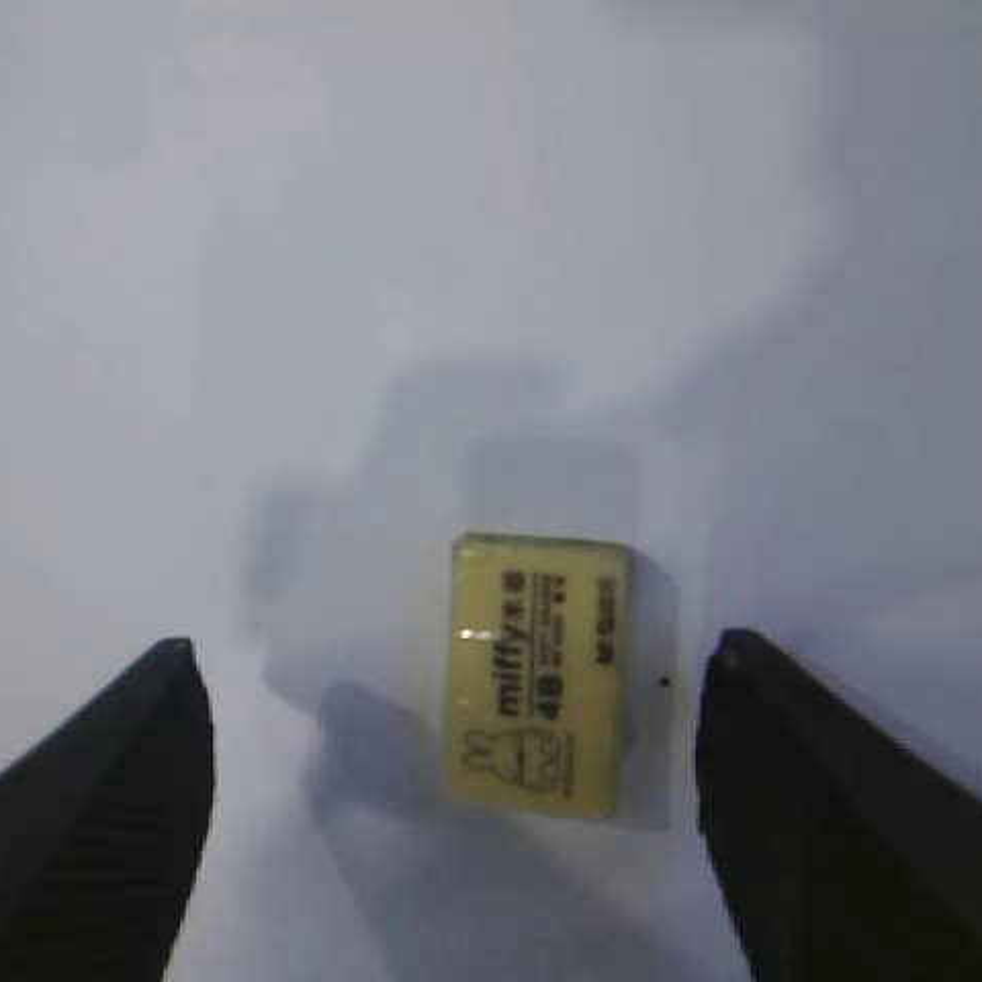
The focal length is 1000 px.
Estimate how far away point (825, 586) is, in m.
0.124
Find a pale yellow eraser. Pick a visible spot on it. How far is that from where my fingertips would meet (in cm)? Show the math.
Where the fingertips would meet: at (447, 662), depth: about 12.1 cm
Pale yellow eraser: at (541, 604), depth: about 11.9 cm
Forward = object depth - fingertip depth = 11.9 - 12.1 = -0.2 cm
Right of the fingertips: about 1.1 cm
Down from the fingertips: about -0.7 cm
Distance = sqrt(forward^2 + right^2 + down^2) = sqrt((-0.2)^2 + 1.1^2 + (-0.7)^2) = 1.3 cm
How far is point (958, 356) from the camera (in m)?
0.120
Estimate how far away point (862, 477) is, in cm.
12.3
